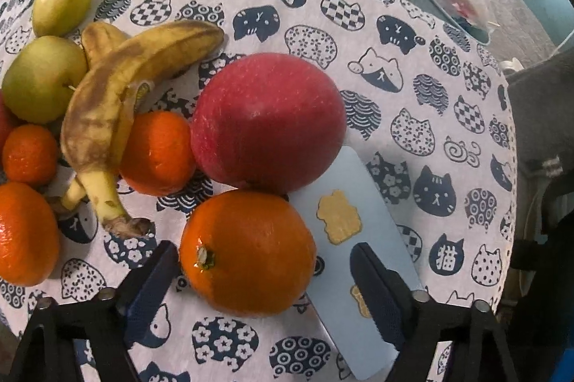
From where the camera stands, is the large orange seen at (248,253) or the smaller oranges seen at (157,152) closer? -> large orange
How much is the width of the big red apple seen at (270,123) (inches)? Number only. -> 2.7
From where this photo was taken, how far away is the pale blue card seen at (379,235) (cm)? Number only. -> 14.2
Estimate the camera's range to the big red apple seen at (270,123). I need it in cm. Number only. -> 8.8
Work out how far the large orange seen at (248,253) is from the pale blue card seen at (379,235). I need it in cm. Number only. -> 9.6
